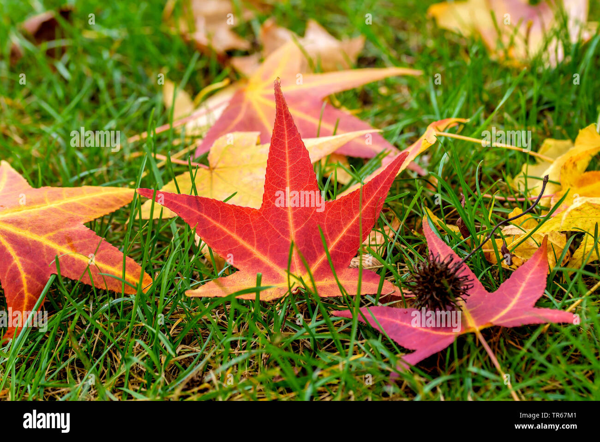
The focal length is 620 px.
The spiky seed pod @ (x=438, y=284) has a width of 0.029 m.
The leaf stem @ (x=497, y=364) is at a depth of 0.270 m.
The real-world width of the red maple leaf @ (x=288, y=226) is close to 0.118 m.
The brown twig @ (x=508, y=220) measures 0.002 m across.
From the lens, the red maple leaf @ (x=288, y=226) is about 0.311 m away.
The vector from the brown twig @ (x=508, y=220) to the spiky seed pod @ (x=438, y=284) has a length of 0.062 m.
